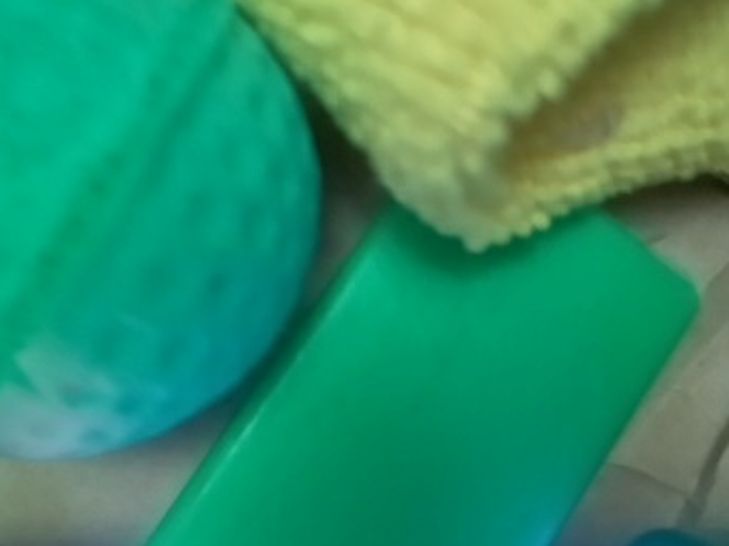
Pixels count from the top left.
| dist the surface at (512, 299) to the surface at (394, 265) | 13 millimeters |
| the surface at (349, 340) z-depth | 69 millimeters |
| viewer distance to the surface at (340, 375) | 68 millimeters |
